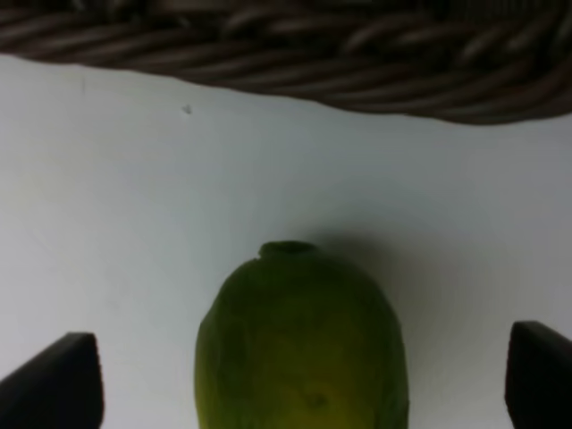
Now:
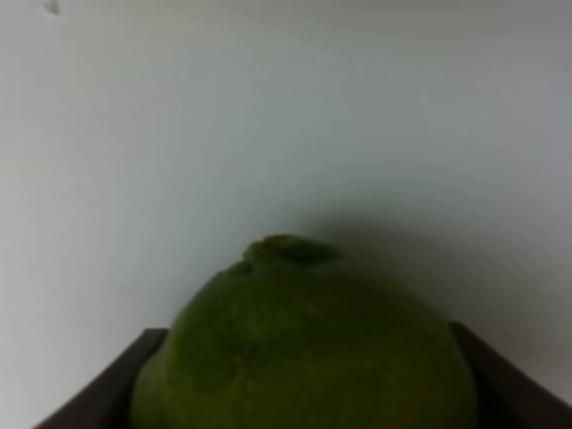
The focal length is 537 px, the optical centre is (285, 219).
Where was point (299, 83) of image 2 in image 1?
[327, 154]
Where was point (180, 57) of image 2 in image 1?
[249, 138]
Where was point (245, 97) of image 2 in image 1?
[291, 164]
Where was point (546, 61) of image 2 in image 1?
[492, 139]
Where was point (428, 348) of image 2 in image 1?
on the gripper
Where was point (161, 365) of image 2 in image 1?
on the gripper
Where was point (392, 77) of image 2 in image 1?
[389, 150]
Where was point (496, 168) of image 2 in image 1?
[462, 211]
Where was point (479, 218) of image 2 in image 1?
[451, 245]
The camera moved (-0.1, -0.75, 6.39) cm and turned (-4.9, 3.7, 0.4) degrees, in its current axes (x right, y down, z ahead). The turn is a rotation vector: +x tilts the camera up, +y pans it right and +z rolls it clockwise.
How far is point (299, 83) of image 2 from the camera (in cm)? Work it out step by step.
In image 1: (327, 154)
Lens distortion: small
With the camera's turn undone = (327, 154) rotated by (4.9, -3.7, -0.4) degrees = (292, 107)
Disparity in y = 107 - 83 = 24 px
Pixels from centre = 107 - 219 = -112 px
Depth = (focal length * move down - pixels from centre * move ahead) / disparity = (537 * (-0.75) - (-112) * 6.39) / 24 = (-402.75 - (-715.68)) / 24 = 312.93 / 24 = 13.0 cm
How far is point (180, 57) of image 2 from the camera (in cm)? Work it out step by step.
In image 1: (249, 138)
Lens distortion: small
With the camera's turn undone = (249, 138) rotated by (4.9, -3.7, -0.4) degrees = (212, 90)
Disparity in y = 90 - 57 = 33 px
Pixels from centre = 90 - 219 = -129 px
Depth = (focal length * move down - pixels from centre * move ahead) / disparity = (537 * (-0.75) - (-129) * 6.39) / 33 = (-402.75 - (-824.31)) / 33 = 421.56 / 33 = 12.8 cm
